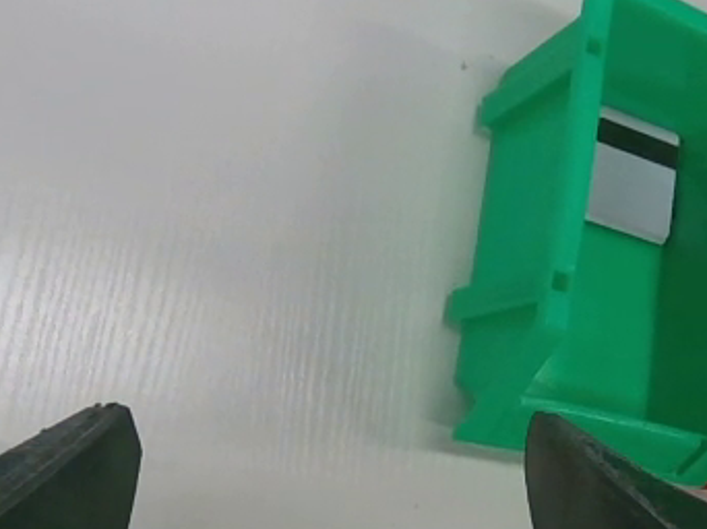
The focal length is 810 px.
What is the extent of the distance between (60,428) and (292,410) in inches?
7.55

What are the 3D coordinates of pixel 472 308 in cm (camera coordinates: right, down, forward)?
(4.8, 1.8, 32.8)

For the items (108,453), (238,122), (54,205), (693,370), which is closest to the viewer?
(108,453)

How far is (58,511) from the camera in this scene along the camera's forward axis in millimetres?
108

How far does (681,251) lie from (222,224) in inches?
8.44

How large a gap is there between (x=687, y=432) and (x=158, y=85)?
25.3 cm

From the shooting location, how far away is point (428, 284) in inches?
13.54

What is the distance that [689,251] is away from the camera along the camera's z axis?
37.4 centimetres

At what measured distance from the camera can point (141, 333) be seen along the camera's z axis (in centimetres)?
29.8

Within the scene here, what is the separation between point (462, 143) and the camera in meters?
0.362

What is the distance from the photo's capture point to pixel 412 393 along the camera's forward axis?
1.091 ft

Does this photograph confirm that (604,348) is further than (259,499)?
Yes

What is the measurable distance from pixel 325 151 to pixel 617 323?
15.6 centimetres

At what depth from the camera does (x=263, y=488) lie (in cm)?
30.3

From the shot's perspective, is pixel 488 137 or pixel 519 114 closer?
pixel 519 114

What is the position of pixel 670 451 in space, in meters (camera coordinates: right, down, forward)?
(0.131, 0.077, 0.328)

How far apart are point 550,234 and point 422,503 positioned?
123mm

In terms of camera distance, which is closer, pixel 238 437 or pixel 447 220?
pixel 238 437

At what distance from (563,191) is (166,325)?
15.2 centimetres

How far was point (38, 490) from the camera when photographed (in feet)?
0.330

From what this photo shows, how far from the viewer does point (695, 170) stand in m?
0.386

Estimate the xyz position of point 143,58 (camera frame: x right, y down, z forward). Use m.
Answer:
(-0.081, -0.078, 0.318)

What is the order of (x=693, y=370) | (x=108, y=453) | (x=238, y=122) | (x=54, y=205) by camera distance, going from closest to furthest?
(x=108, y=453) < (x=54, y=205) < (x=238, y=122) < (x=693, y=370)
